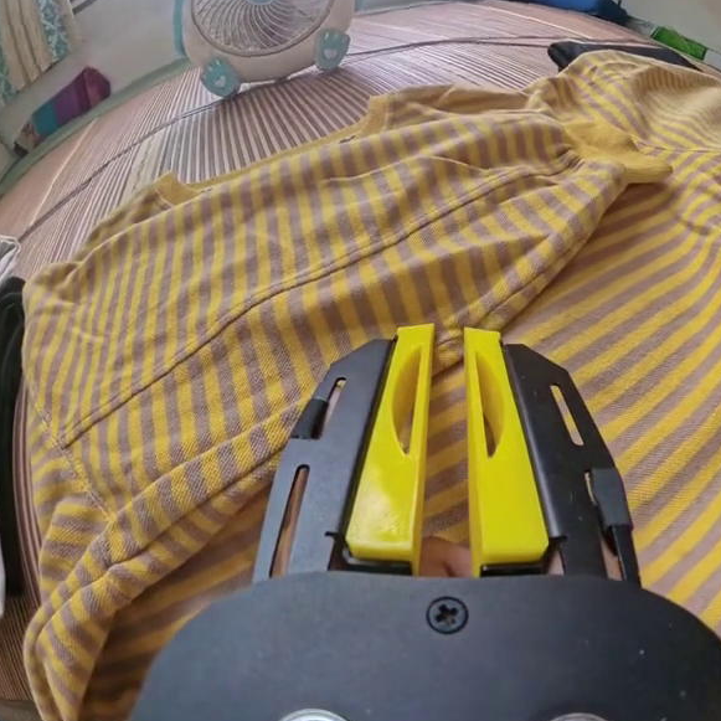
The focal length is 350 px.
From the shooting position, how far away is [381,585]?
0.053 meters

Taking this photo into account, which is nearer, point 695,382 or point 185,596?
point 695,382

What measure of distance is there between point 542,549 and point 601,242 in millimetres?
195

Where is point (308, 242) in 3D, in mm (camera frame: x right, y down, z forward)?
(-35, -73, 214)

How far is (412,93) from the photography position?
0.273 m

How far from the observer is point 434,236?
19.2cm

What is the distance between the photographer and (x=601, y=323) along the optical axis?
0.151m

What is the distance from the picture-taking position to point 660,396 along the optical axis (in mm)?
122

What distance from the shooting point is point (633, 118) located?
19.8cm

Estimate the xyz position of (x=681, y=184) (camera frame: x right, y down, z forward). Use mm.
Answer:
(222, -131, 157)

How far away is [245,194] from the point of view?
0.242 m

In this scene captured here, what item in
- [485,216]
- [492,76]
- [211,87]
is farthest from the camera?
[211,87]

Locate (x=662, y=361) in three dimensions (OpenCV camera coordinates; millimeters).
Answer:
(147, 2, 129)

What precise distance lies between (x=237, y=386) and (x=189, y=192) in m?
0.196

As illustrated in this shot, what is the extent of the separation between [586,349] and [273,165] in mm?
253

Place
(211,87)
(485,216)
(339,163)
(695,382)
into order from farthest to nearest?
(211,87) → (339,163) → (485,216) → (695,382)

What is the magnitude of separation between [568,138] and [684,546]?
28.4 centimetres

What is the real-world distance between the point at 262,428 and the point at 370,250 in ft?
0.372

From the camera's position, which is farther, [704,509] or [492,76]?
[492,76]

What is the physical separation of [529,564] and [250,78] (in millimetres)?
604

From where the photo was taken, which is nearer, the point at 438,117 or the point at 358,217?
the point at 358,217

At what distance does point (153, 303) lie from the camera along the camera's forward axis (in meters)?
0.216

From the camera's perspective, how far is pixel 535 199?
0.187m
